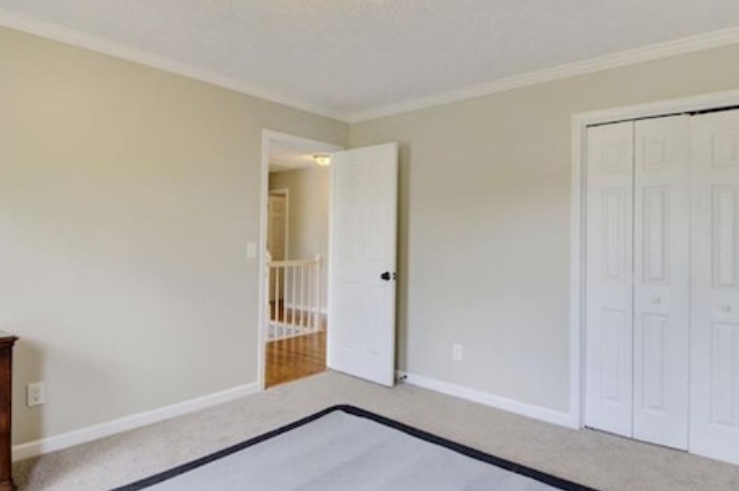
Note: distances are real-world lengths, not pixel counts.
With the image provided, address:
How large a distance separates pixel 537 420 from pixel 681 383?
93 centimetres

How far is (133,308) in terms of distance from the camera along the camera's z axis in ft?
10.0

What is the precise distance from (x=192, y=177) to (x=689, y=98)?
3.12 metres

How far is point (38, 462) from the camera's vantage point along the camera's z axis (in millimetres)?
2593

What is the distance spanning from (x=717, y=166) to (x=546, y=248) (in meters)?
1.06

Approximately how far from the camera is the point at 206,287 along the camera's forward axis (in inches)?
134

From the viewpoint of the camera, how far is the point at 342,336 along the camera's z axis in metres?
4.26

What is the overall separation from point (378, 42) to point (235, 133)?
1341mm

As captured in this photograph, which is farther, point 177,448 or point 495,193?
point 495,193

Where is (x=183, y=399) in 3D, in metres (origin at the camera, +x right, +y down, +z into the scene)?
(-1.25, 1.05, 3.29)

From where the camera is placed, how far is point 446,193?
369 centimetres

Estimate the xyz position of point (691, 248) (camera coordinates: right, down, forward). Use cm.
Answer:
(184, 2, 257)

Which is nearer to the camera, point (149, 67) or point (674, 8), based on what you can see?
point (674, 8)

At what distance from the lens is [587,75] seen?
2.93 meters

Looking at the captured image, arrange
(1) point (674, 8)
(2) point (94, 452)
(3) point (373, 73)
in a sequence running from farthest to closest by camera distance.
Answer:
(3) point (373, 73) → (2) point (94, 452) → (1) point (674, 8)

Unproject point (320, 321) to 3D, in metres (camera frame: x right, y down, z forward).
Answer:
(-0.67, 1.06, 6.59)

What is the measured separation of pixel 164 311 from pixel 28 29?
1745 mm

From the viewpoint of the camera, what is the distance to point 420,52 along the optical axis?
9.41 feet

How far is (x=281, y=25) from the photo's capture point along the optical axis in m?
2.57

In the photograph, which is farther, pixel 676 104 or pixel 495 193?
pixel 495 193

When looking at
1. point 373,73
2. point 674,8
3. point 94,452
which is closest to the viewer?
point 674,8

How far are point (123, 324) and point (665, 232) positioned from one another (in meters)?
3.32

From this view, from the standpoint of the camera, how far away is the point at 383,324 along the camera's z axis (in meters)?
3.89
